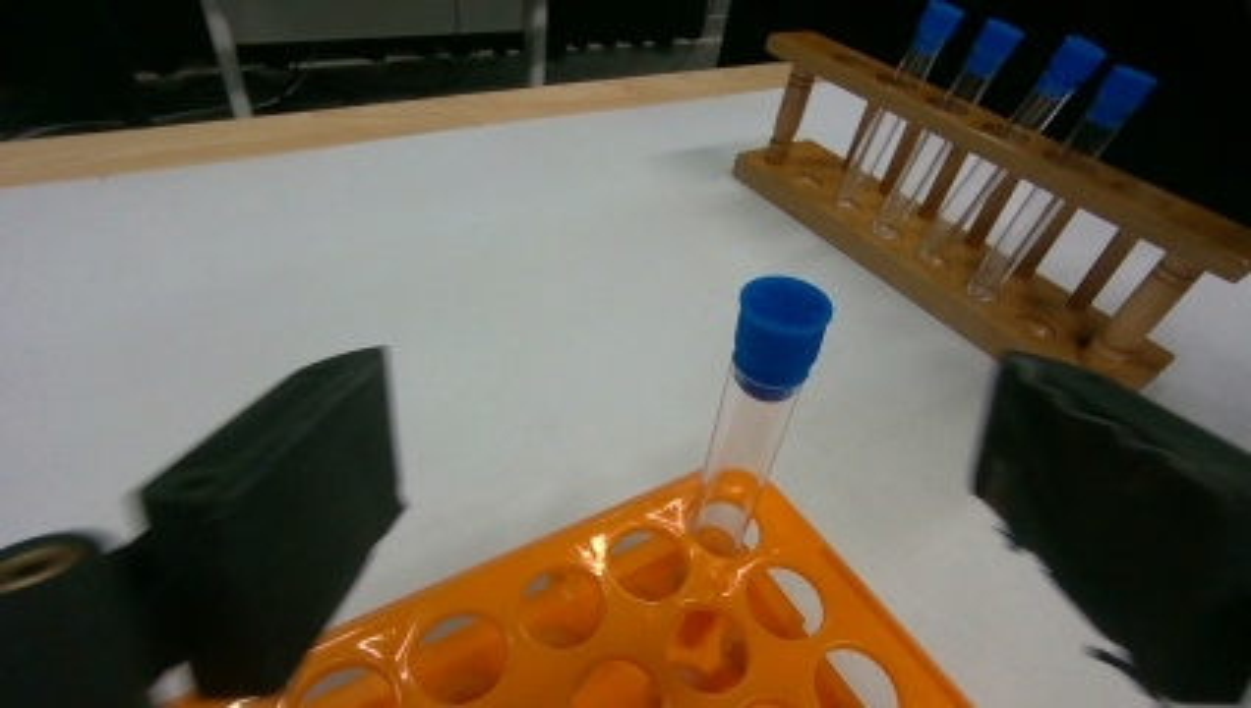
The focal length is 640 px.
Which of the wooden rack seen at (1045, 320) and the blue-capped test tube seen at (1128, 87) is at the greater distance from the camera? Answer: The wooden rack
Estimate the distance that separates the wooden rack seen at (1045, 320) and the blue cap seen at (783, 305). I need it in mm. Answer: ~260 millimetres
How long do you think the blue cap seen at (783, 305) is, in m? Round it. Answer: ~0.02 metres
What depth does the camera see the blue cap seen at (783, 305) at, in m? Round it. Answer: ~0.11 metres
